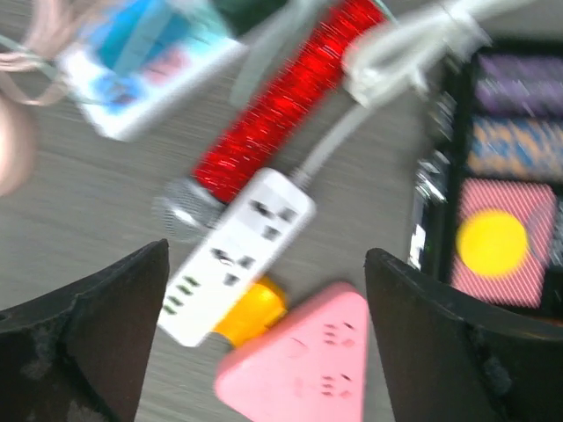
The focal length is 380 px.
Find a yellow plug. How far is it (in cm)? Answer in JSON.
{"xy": [259, 309], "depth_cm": 30.3}
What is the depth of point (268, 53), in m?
0.32
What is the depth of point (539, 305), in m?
0.29
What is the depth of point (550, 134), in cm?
26.0
